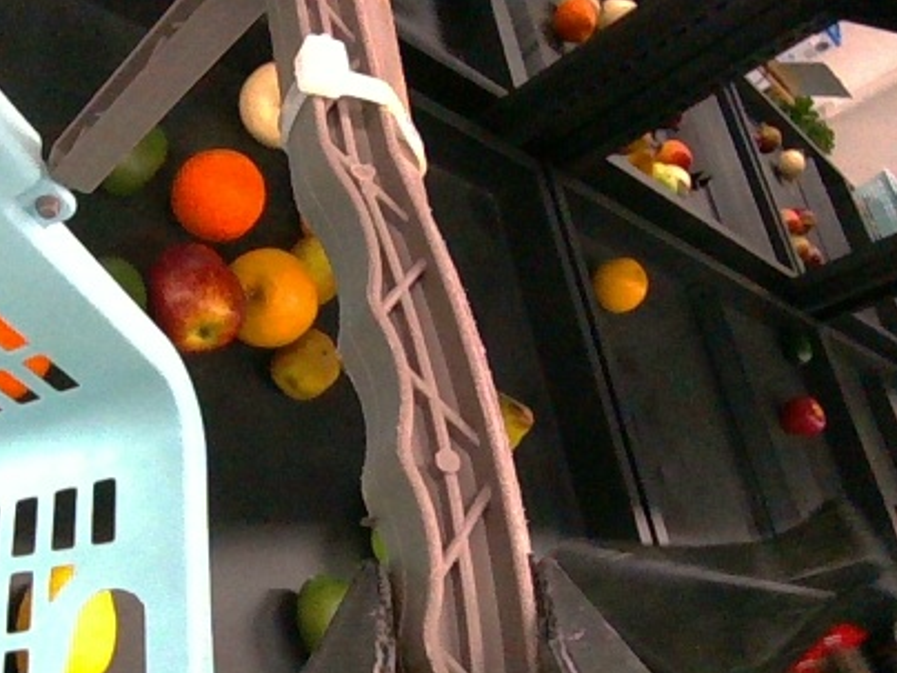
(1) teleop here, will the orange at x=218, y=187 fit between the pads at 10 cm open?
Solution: yes
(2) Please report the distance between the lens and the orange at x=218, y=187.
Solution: 72.0 cm
